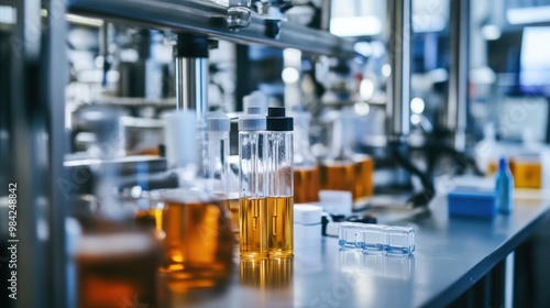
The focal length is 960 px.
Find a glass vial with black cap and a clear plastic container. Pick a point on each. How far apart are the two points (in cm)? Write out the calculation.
Glass vial with black cap: pixel (252, 184), depth ≈ 87.6 cm
Clear plastic container: pixel (376, 238), depth ≈ 89.6 cm
Gap across the image ≈ 12.7 cm
Depth gap = 89.6 − 87.6 = 2.0 cm
Distance = √(gap across the image² + depth gap²) = √(12.7² + 2.0²) = 12.9 cm
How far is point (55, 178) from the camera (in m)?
0.64
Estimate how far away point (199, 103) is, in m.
0.96
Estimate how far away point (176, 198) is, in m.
0.79
